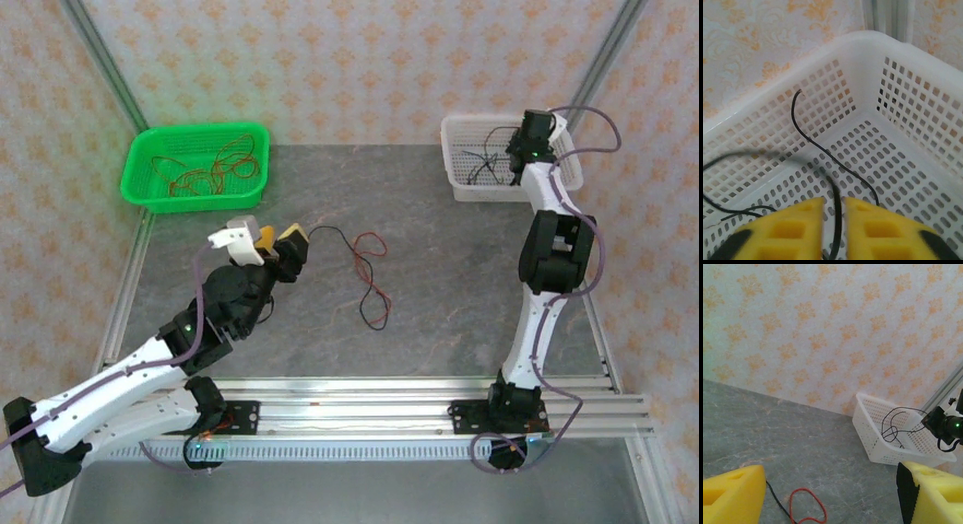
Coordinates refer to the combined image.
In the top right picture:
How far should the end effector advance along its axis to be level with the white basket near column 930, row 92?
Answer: 11.8cm
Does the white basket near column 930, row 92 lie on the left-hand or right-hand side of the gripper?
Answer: right
